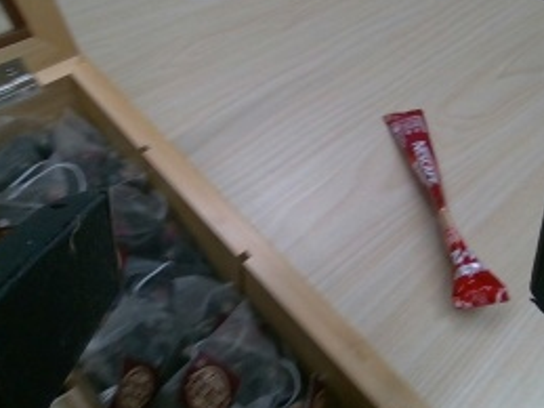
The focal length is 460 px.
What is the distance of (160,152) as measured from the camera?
201 millimetres

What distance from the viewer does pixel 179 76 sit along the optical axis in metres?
0.347

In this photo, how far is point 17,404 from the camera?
66 millimetres

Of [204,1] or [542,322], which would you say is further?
[204,1]

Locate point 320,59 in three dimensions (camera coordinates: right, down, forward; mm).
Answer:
(39, -116, 362)

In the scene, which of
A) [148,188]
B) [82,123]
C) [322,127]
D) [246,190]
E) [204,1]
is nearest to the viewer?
[148,188]

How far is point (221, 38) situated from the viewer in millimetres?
376

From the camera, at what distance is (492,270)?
25.4 centimetres

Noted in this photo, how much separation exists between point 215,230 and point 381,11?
0.320 m

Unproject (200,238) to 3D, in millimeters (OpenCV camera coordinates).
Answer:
(-29, 14, 191)

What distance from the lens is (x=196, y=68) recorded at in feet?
1.157

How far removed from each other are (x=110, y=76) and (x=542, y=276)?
33.0cm

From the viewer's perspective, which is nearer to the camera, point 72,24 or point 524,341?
point 524,341

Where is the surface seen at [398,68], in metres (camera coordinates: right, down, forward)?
(0.101, -0.109, 0.359)

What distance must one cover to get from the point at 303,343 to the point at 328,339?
0.011m

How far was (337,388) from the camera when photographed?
0.155 metres

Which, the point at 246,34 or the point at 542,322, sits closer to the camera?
the point at 542,322

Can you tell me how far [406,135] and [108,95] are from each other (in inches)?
7.34

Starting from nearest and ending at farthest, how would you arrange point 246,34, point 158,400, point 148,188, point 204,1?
point 158,400 < point 148,188 < point 246,34 < point 204,1

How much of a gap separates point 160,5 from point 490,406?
0.391 metres

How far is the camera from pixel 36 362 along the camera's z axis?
0.069m

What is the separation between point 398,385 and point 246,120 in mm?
217

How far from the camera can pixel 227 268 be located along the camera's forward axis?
182 mm
